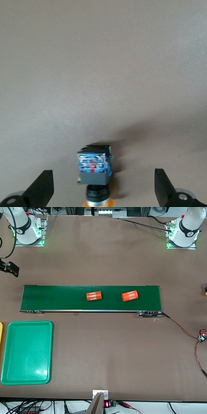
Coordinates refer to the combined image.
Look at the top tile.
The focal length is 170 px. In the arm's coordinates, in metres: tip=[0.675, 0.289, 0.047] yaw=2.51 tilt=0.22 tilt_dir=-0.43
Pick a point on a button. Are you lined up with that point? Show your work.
Button: pixel (95, 166)
Going straight down, the gripper lands at: (116, 152)
Error right in the picture ≈ -0.019 m
Error up in the picture ≈ -0.006 m
Picture right, in the arm's axes = (cos(yaw), sin(yaw)) = (cos(2.51), sin(2.51)) = (-0.807, 0.590)
Picture up, in the arm's axes = (-sin(yaw), cos(yaw)) = (-0.590, -0.807)
Move = error right * picture right + error up * picture up = -0.019 * (-0.807, 0.590) + (-0.006) * (-0.590, -0.807) = (0.019, -0.006) m
Target = tip + move = (0.675, 0.289) + (0.019, -0.006) = (0.694, 0.283) m
Length of the move = sqrt(0.019^2 + (-0.006)^2) = 0.01992 m
Lined up (within 0.02 m)? 0.01992 < 0.02, so yes
